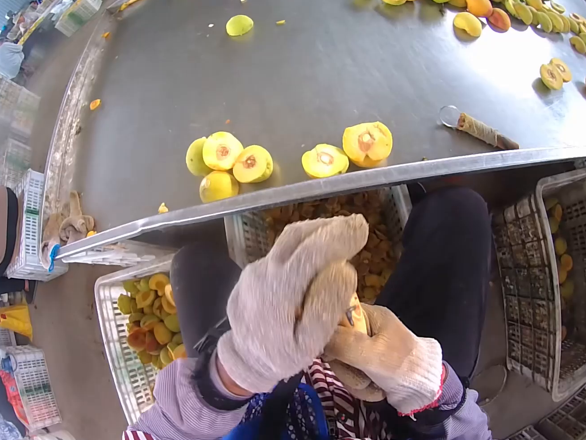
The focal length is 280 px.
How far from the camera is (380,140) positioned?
34.1 centimetres

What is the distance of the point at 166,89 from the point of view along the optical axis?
1.684 ft

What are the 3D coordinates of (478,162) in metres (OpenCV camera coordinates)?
(0.248, -0.079, 0.298)

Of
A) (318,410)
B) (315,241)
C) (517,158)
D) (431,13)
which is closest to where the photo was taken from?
(315,241)

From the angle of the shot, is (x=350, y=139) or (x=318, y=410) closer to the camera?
(x=318, y=410)

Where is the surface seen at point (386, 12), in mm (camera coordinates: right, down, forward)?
(202, -440, 431)

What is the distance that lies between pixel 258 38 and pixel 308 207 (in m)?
0.460

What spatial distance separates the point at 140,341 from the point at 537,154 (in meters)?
0.964

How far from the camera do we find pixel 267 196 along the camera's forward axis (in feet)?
1.147

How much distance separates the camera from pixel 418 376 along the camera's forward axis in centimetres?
17.9

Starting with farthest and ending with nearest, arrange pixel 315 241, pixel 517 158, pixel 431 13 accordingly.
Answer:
1. pixel 431 13
2. pixel 517 158
3. pixel 315 241

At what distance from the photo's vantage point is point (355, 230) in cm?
18.3

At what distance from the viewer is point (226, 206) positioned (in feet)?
1.187

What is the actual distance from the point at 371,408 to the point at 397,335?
0.138 meters

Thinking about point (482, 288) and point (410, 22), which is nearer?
point (482, 288)

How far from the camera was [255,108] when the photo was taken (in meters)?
0.443

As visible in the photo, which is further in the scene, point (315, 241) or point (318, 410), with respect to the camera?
point (318, 410)

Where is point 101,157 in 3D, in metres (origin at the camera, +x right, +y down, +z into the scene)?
(-0.457, -0.157, 0.529)

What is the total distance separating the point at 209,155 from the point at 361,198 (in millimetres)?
466

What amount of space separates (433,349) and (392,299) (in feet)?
0.457

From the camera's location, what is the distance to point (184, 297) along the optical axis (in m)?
0.422

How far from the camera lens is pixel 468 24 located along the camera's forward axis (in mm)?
361

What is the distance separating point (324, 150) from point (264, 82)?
0.647 feet
